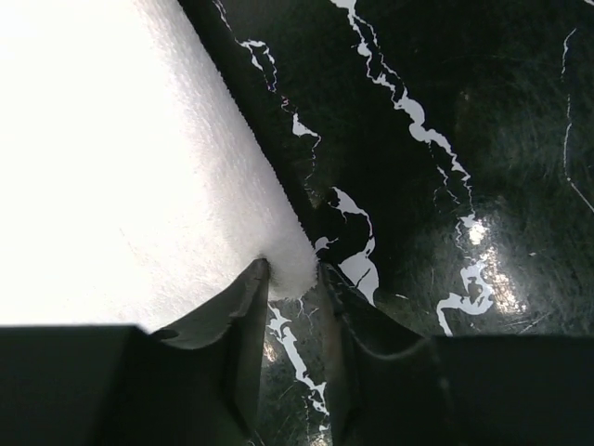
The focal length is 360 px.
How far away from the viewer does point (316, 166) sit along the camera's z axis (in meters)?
0.141

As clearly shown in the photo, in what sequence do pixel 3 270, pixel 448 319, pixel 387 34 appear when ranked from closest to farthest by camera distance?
pixel 387 34
pixel 448 319
pixel 3 270

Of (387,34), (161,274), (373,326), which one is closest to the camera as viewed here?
(373,326)

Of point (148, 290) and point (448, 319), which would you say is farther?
point (148, 290)

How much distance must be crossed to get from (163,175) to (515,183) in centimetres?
13.7

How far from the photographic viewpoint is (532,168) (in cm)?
12.0

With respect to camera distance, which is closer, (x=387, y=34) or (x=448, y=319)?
(x=387, y=34)

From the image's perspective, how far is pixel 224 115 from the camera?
0.472 ft

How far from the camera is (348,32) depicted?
125 millimetres

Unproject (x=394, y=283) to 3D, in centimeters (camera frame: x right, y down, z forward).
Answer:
(3.9, 2.3, 14.5)

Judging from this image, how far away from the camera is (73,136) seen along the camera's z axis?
165 mm

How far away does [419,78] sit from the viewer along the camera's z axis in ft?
0.401

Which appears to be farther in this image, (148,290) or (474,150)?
(148,290)

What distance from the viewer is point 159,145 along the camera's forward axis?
0.152m

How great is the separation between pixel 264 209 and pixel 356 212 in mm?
37

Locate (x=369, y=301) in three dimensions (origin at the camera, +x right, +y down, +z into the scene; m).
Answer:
(0.030, 0.031, 0.150)

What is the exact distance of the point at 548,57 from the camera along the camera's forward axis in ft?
0.361

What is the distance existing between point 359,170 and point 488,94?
0.049m

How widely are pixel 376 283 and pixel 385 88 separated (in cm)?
7.5

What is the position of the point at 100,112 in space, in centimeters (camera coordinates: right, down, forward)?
(-8.6, -4.9, 15.6)

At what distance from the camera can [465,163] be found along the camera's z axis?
125 mm

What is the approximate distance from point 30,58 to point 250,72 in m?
0.104

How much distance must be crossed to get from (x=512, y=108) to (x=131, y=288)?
0.612ft
